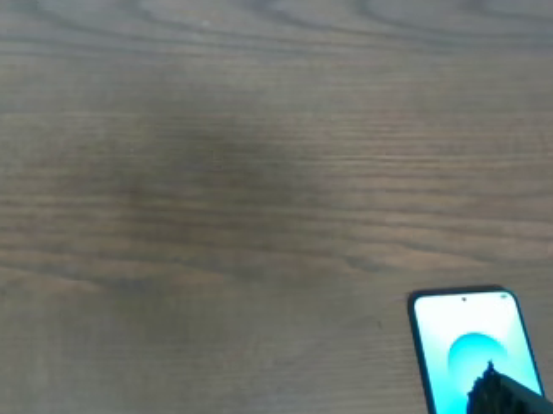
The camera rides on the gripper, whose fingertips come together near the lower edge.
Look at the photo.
Operator: State whether the phone near [469, 332] appears left or right of the gripper.
Robot: right
Operator: For this image, determine the depth of the phone near [469, 332]. Use m.
Robot: ~0.362 meters
